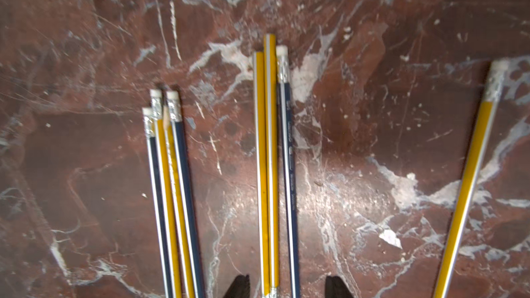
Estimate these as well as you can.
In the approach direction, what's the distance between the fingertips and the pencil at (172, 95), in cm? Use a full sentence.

The approach-axis offset between the TCP and the pencil at (172, 95) is 9.3 centimeters.

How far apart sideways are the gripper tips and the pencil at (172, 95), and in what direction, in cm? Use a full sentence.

The left-right offset of the pencil at (172, 95) with respect to the end effector is 8.0 centimeters to the left.

